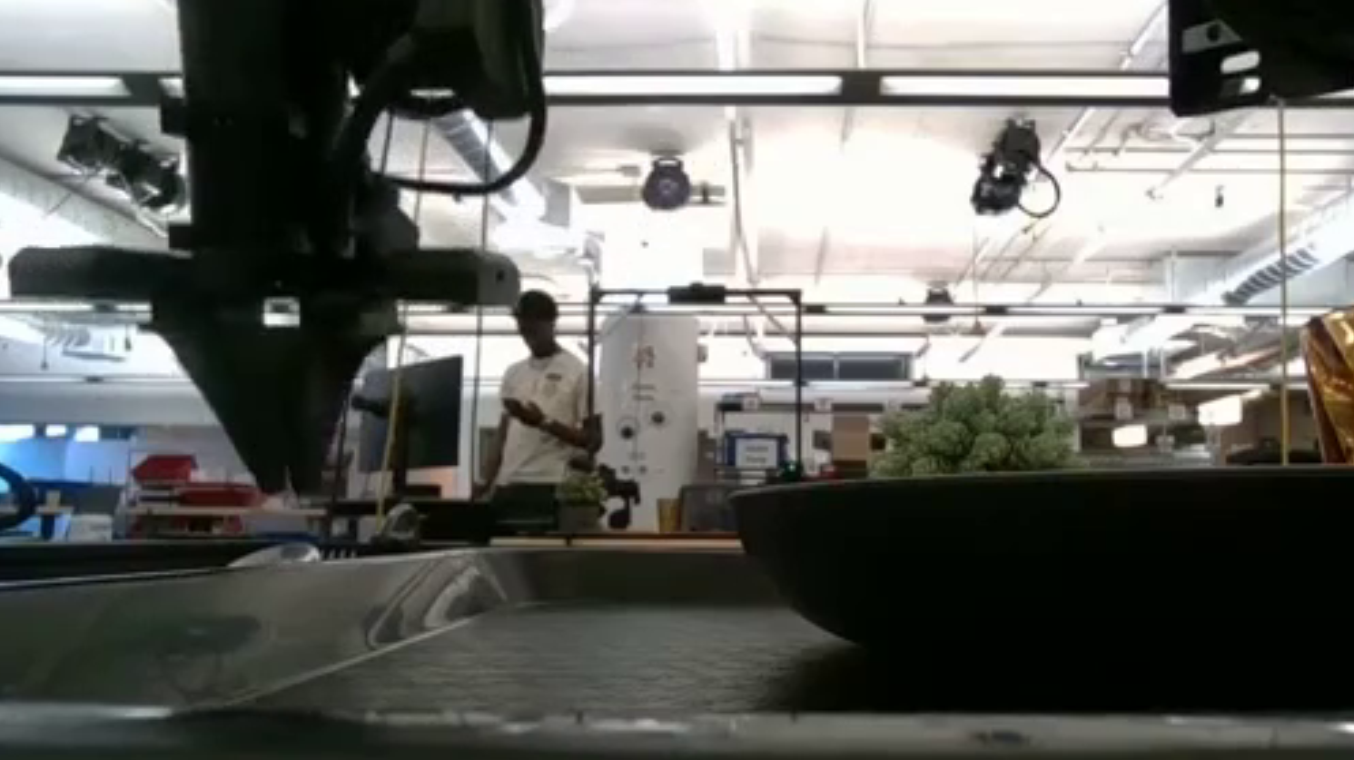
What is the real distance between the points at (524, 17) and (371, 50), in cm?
5.5
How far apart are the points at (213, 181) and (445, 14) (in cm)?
10.5
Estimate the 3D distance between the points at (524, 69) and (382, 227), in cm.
9.6
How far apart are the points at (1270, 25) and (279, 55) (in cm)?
32.4
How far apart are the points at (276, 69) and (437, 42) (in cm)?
6.4
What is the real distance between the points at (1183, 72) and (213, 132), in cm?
36.7
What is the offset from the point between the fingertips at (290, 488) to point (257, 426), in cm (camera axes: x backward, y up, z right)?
1.0, 2.5, -0.8
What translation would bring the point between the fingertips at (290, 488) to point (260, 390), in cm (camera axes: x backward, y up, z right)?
0.5, 4.0, -0.9
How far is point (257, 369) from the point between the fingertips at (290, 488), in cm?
5.0
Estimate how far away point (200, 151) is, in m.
0.321
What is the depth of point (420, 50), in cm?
31.0
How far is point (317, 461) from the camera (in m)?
0.359
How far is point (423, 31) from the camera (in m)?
0.305
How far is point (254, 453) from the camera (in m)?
0.349
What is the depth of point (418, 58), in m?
0.313
